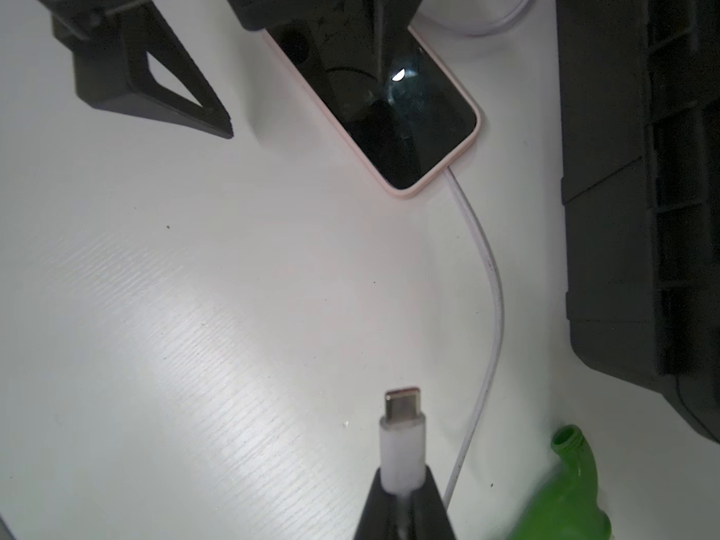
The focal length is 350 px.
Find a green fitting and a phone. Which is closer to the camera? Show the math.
Green fitting: at (564, 517), depth ≈ 19.5 cm
Phone: at (402, 111), depth ≈ 22.6 cm
Comparison: 19.5 < 22.6
Closer: green fitting
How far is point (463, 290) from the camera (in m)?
0.223
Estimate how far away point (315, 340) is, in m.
0.215
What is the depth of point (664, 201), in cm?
12.8
